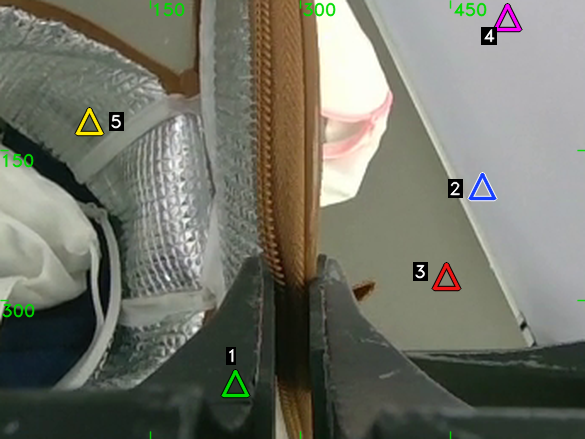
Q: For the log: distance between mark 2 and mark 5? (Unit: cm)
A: Approximately 52.4 centimeters
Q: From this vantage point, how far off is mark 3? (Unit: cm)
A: Approximately 65.1 centimeters
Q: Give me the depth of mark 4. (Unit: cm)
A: Approximately 62.5 centimeters
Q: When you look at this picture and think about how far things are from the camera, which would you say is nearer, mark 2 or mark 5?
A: Mark 5
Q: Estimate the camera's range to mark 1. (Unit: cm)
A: Approximately 8.1 centimeters
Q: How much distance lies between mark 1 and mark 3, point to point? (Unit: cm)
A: Approximately 59.2 centimeters
